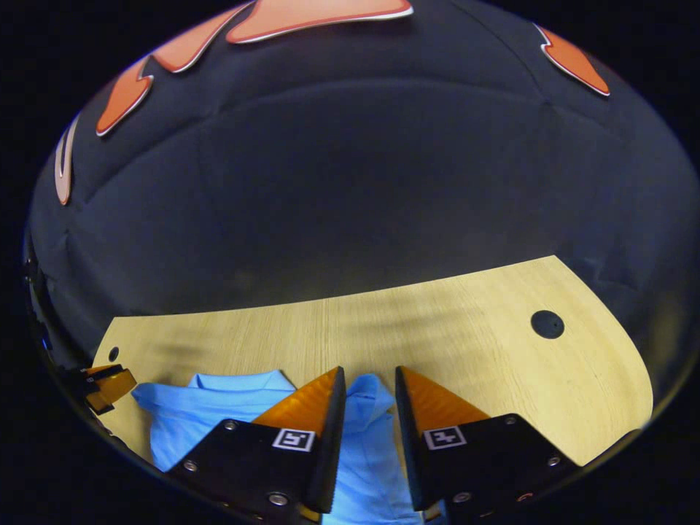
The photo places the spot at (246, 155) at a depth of 16.7 cm.
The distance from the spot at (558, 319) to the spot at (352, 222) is 29.3 cm.
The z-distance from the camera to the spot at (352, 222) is 22.9 cm.
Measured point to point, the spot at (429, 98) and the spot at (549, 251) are 32.3 cm apart.
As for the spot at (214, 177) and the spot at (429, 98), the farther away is the spot at (214, 177).
